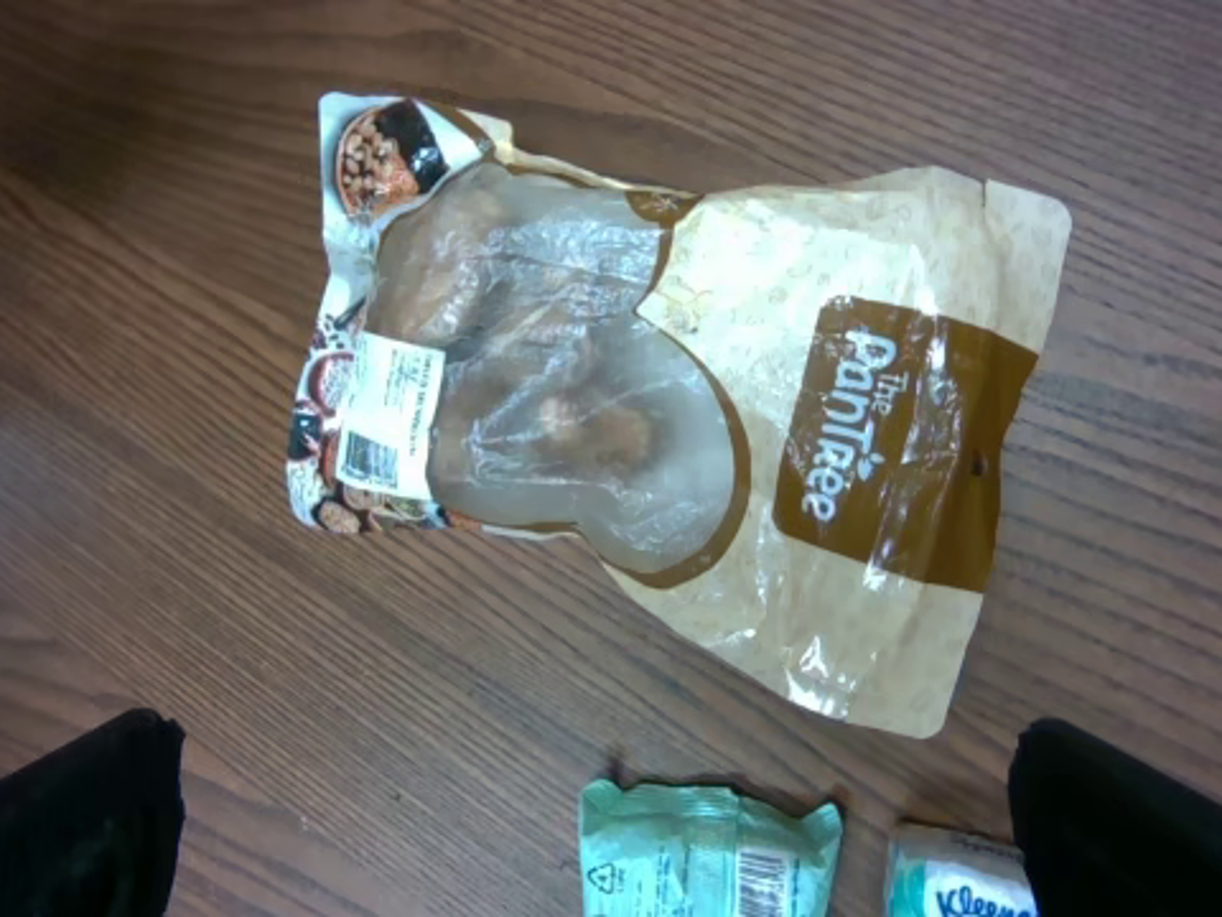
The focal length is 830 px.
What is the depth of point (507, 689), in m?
0.284
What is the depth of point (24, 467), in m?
0.340
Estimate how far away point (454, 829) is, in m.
0.291
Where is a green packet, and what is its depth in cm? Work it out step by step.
Position in the image: (693, 852)
Edges: (581, 848), (838, 848)
Size in the image = 838 - 581 = 257 px
Physical size ≈ 7.8 cm
Depth = focal length * physical size / size in the image = 830 * 7.8 / 257 = 25.2 cm
